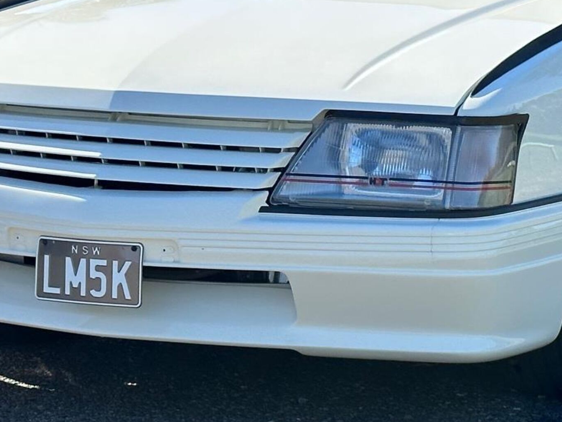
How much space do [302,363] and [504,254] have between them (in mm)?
1083

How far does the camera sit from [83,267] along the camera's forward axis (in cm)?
406

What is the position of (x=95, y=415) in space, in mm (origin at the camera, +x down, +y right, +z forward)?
(518, -471, 4399)

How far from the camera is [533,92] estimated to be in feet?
13.0

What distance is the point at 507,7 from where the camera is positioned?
4.51 metres

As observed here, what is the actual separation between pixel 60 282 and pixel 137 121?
1.40 ft

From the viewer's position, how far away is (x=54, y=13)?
481 cm

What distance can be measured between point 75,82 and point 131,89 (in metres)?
0.17

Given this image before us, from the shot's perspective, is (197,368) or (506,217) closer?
(506,217)

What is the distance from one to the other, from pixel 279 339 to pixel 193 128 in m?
0.53

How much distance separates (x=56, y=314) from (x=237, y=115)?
0.68 meters

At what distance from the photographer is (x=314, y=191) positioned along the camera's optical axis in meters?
3.92

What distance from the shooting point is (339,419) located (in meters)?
4.34

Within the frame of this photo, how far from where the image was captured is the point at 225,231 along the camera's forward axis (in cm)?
392

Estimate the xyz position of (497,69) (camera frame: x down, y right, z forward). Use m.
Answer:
(-0.33, 0.51, 3.96)

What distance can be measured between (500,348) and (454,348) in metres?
0.11

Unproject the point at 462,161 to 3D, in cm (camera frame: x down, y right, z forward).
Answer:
(-11, 41, 387)

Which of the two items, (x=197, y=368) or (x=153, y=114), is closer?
(x=153, y=114)

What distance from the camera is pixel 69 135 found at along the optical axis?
4.10m

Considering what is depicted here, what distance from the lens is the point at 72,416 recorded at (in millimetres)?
4395

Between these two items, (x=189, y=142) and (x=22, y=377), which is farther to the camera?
(x=22, y=377)
